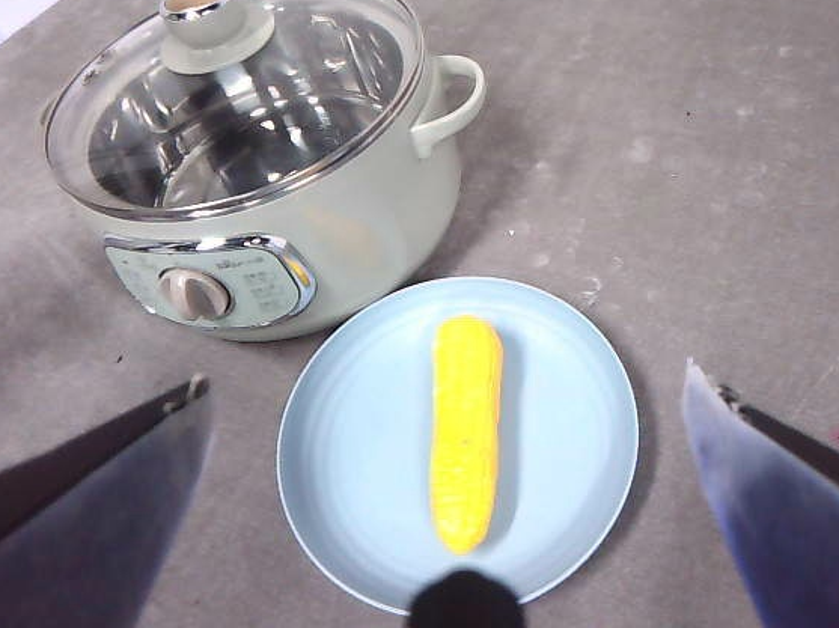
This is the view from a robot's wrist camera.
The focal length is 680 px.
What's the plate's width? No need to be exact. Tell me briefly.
8 inches

